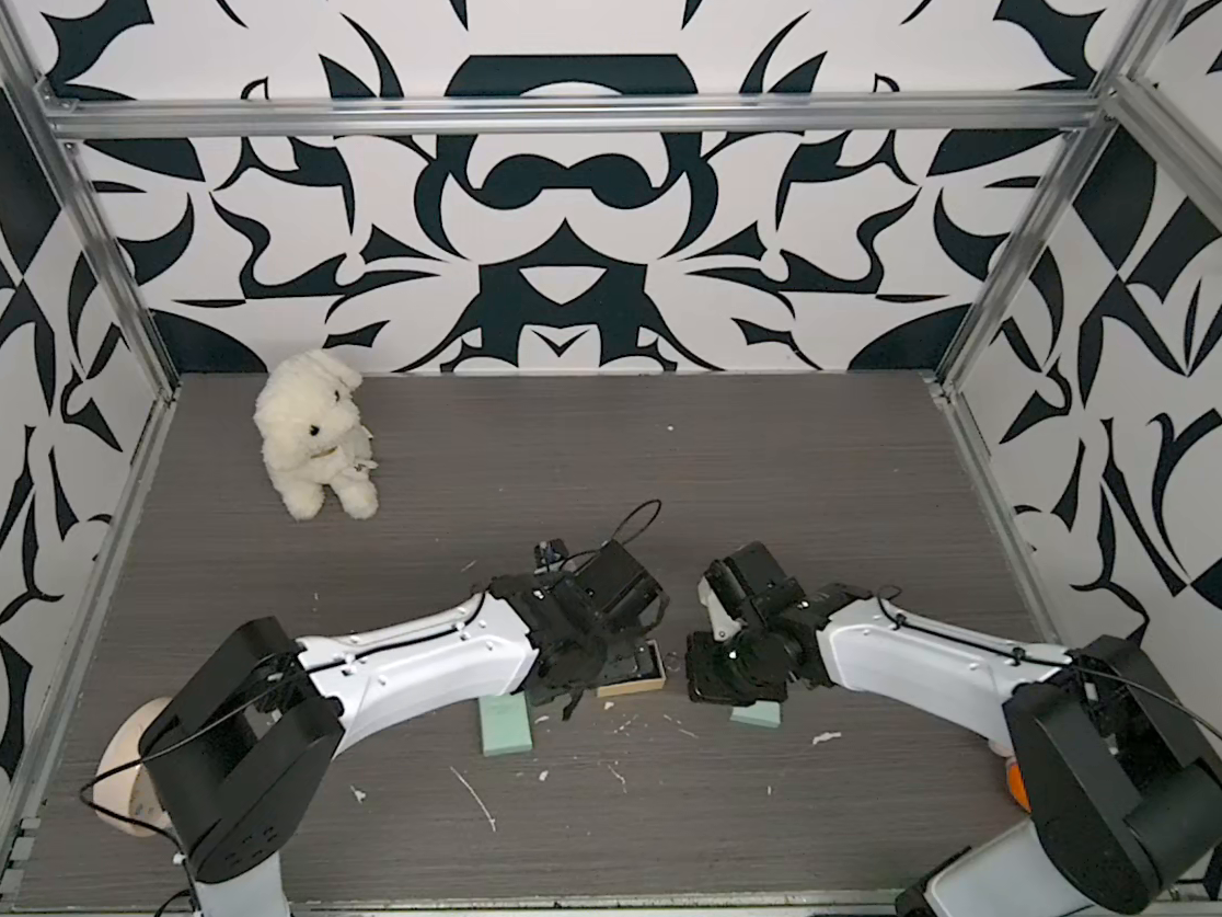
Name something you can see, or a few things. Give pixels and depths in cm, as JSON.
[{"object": "white plush bunny", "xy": [313, 436], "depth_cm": 94.4}]
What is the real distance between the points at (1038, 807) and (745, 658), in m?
0.31
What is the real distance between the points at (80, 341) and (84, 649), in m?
0.39
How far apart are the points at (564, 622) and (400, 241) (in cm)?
64.9
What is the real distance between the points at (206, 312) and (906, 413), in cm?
103.6
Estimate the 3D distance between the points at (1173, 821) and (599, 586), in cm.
38.4
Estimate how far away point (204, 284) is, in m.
1.14
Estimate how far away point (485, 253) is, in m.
1.11
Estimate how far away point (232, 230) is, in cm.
107.8
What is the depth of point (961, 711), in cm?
54.2
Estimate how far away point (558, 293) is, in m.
1.17
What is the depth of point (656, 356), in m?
1.26
